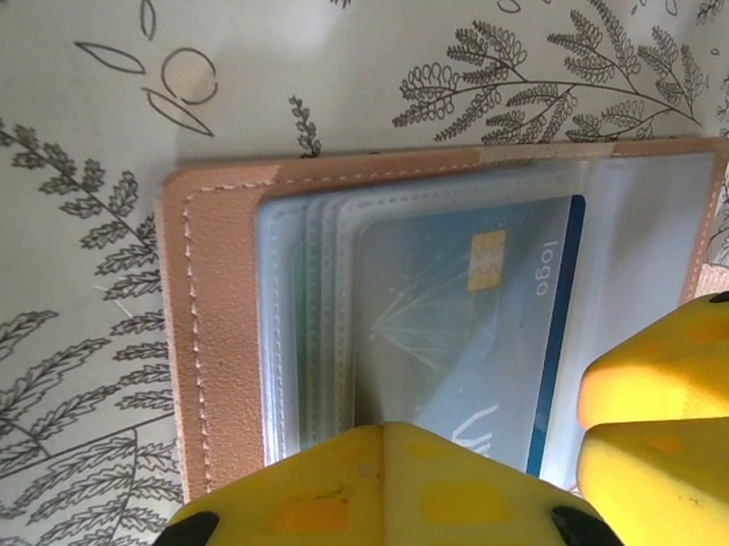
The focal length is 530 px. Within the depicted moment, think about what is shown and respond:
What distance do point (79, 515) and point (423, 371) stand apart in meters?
0.063

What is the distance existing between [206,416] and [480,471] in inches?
1.74

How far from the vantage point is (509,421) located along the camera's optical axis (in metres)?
0.131

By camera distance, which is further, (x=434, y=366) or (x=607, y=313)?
(x=607, y=313)

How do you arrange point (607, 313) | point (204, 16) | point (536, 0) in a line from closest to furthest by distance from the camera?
point (204, 16)
point (536, 0)
point (607, 313)

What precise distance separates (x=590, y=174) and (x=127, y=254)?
0.329ft

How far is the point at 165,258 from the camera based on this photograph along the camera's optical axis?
76 millimetres

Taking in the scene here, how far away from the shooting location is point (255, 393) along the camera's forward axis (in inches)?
3.56

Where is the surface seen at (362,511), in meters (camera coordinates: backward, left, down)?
(-0.065, 0.000, 0.029)

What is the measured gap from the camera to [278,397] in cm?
9.1

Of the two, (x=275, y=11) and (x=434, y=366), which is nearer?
(x=275, y=11)

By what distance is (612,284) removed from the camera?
0.142 meters

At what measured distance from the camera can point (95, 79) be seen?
0.212ft

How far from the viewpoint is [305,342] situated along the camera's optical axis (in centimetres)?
9.0

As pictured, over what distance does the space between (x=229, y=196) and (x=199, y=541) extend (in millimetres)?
45

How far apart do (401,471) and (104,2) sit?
71 millimetres

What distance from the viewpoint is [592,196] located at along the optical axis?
0.408ft

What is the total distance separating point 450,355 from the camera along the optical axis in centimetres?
11.1

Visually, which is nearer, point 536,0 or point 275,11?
point 275,11

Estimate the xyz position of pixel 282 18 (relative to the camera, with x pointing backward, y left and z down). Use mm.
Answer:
(-75, 12, -37)

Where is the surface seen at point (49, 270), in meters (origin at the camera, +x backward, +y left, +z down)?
(-0.069, 0.041, 0.000)

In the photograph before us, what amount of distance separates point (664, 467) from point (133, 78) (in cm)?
9.4

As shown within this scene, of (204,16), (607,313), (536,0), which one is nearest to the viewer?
(204,16)
